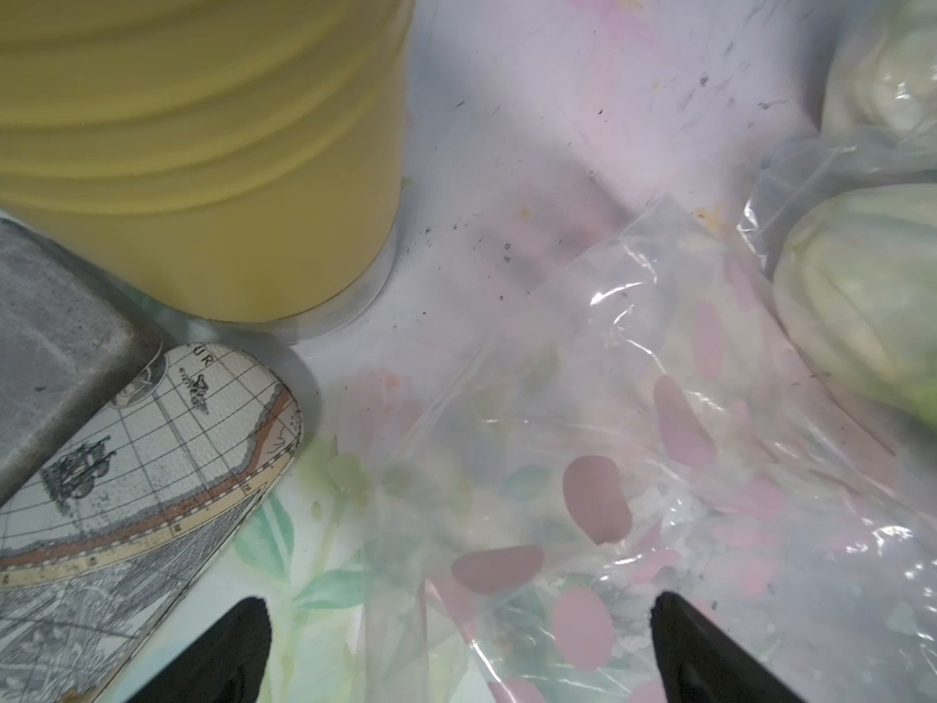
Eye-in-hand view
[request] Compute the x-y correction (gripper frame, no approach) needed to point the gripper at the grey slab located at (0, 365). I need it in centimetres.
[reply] Left: 15.3 centimetres and up: 3.3 centimetres
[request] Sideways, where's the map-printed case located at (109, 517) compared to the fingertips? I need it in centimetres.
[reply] Left: 11.6 centimetres
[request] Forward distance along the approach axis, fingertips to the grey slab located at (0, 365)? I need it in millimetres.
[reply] 56 millimetres
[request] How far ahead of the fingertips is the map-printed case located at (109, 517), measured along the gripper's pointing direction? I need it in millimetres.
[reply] 35 millimetres
